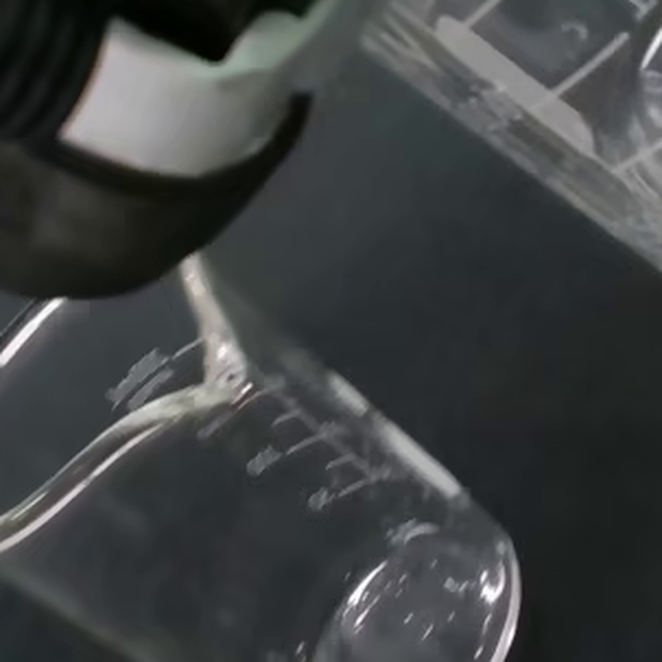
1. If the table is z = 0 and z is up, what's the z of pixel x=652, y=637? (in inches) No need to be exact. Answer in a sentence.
Pixel x=652, y=637 is 0 inches above the table.
